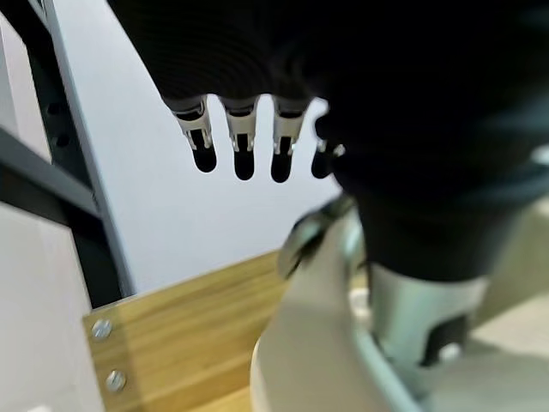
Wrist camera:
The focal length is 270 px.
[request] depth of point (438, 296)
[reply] ~0.06 m
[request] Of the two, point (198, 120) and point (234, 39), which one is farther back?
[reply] point (198, 120)
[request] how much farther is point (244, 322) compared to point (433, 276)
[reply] ~0.07 m
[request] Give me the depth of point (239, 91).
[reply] ~0.08 m
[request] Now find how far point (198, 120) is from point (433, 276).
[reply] ~0.12 m
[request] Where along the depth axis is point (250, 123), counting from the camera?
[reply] ~0.14 m
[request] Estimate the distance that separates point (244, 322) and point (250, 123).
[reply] ~0.10 m
